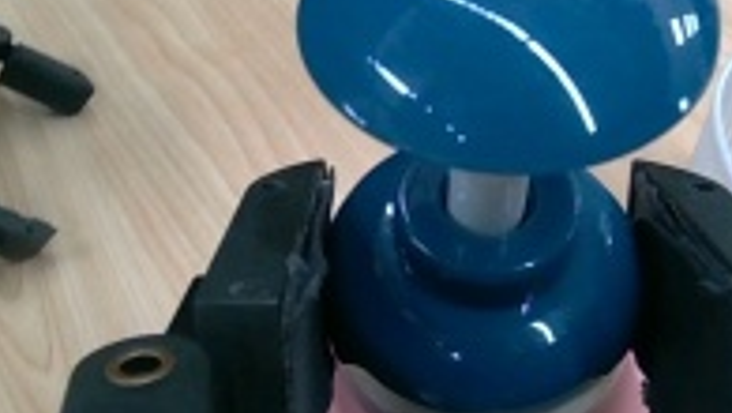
Need depth of point <65, 215> from the camera. (in cm) Roughly is fine. 37 centimetres
Need depth of point <542, 309> from the camera. (in cm) Roughly is fine. 8 centimetres
Need depth of point <129, 358> from the camera. (in cm) Roughly is fine. 7 centimetres
Need depth of point <155, 16> from the camera. (in cm) Roughly is fine. 45 centimetres
Need depth of point <531, 272> from the camera. (in cm) Roughly is fine. 8 centimetres
Need depth of point <508, 223> from the camera. (in cm) Roughly is fine. 8 centimetres
